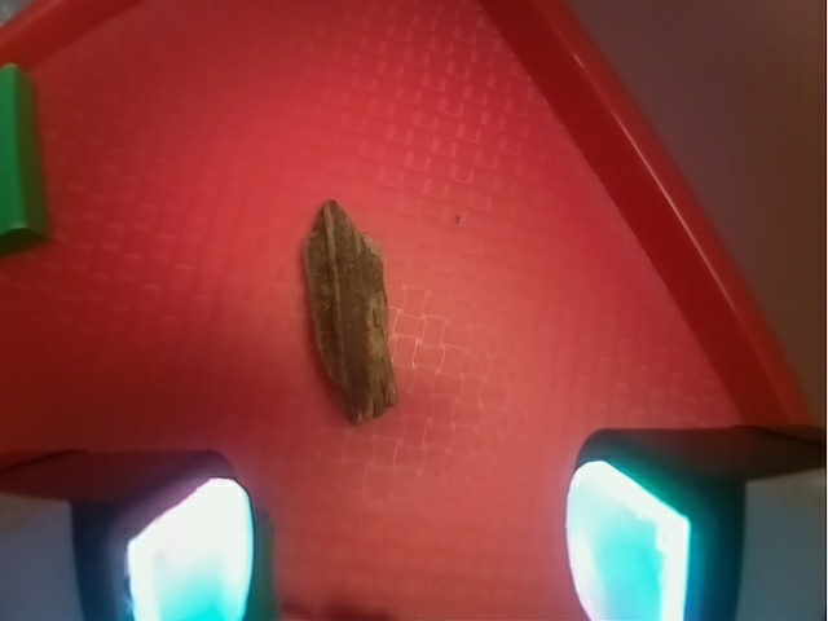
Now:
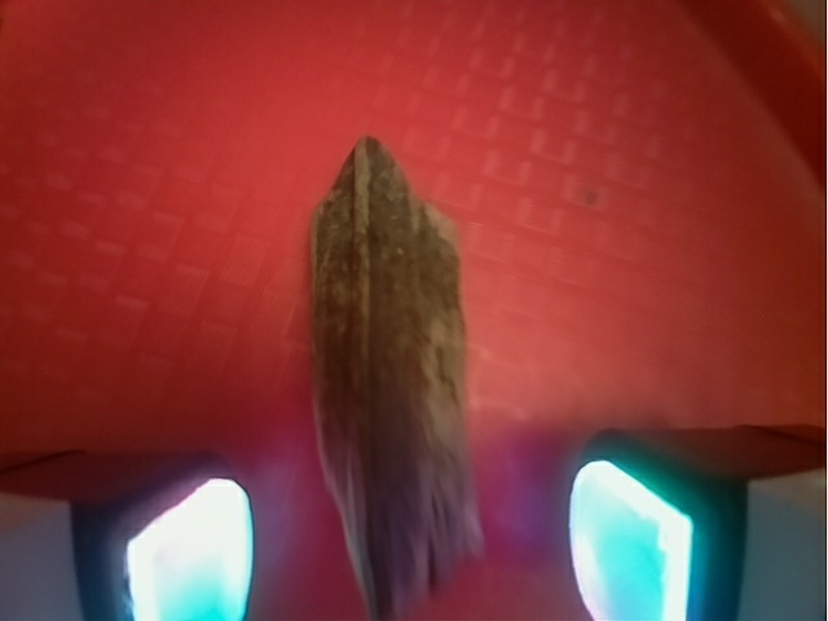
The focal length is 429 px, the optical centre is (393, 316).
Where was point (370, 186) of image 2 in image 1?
[334, 232]
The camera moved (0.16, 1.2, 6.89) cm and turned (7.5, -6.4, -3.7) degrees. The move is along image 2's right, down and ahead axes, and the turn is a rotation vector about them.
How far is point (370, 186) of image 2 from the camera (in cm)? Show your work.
Match in image 1: (334, 232)
Lens distortion: small
With the camera's turn undone = (334, 232) rotated by (-7.5, 6.4, 3.7) degrees = (387, 288)
Parallax in y = 288 − 186 = 102 px
Pixels from centre = 288 − 316 = -28 px
Depth = (focal length × move down − pixels from centre × move ahead) ÷ parallax = (429 × 1.2 − (-28) × 6.89) ÷ 102 = (514.8 − (-192.92)) ÷ 102 = 707.72 ÷ 102 = 6.9 cm
